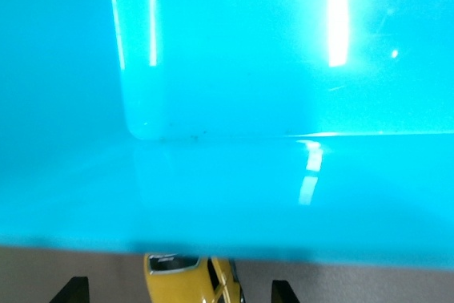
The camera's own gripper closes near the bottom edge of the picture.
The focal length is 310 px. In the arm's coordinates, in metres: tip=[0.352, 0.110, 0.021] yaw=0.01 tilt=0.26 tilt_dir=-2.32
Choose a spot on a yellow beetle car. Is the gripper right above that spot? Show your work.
Yellow beetle car: at (196, 296)
Spot straight below the gripper: (180, 297)
Error right in the image: about 0.009 m
Error up in the image: about 0.005 m
Image right, in the arm's axes = (cos(yaw), sin(yaw)) = (cos(0.01), sin(0.01)) = (1.000, 0.010)
Image up, in the arm's axes = (-sin(yaw), cos(yaw)) = (-0.010, 1.000)
Move = error right * image right + error up * image up = 0.009 * (1.000, 0.010) + 0.005 * (-0.010, 1.000) = (0.009, 0.005) m
Target = tip + move = (0.352, 0.110) + (0.009, 0.005) = (0.361, 0.115) m
Length of the move = sqrt(0.009^2 + 0.005^2) = 0.010 m
Lined up (within 0.02 m)? 0.010 < 0.02, so yes
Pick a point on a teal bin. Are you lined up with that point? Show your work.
Teal bin: at (271, 120)
Spot straight below the gripper: (180, 297)
Error right in the image: about 0.044 m
Error up in the image: about 0.090 m
Image right, in the arm's axes = (cos(yaw), sin(yaw)) = (cos(0.01), sin(0.01)) = (1.000, 0.010)
Image up, in the arm's axes = (-sin(yaw), cos(yaw)) = (-0.010, 1.000)
Move = error right * image right + error up * image up = 0.044 * (1.000, 0.010) + 0.090 * (-0.010, 1.000) = (0.043, 0.090) m
Target = tip + move = (0.352, 0.110) + (0.043, 0.090) = (0.395, 0.200) m
Length of the move = sqrt(0.043^2 + 0.090^2) = 0.100 m
Lined up (within 0.02 m)? 0.100 >= 0.02, so no
